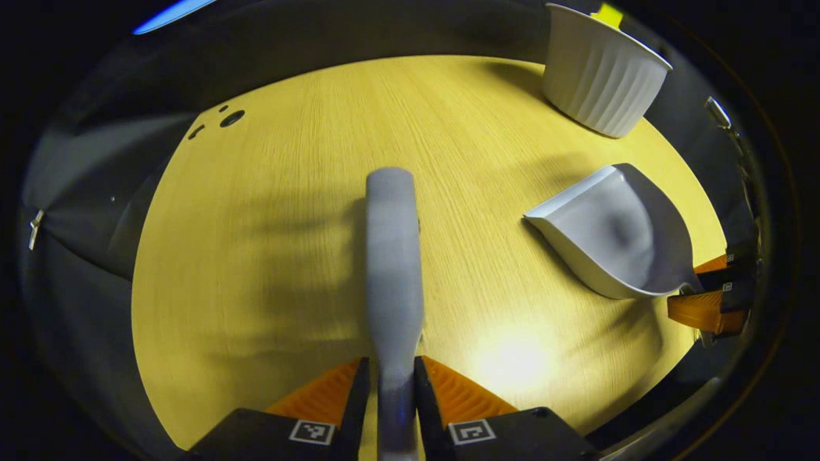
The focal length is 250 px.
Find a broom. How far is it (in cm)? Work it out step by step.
Location: (395, 260)
Opposite edges: (371, 338), (420, 336)
Apparent size = √((420 − 371)² + (338 − 336)²) = 49 px
Actual size ≈ 2.6 cm
Depth = focal length × actual size / apparent size = 250 × 2.6 / 49 = 13.3 cm
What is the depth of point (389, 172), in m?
0.16
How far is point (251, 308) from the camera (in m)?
0.20
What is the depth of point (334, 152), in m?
0.26
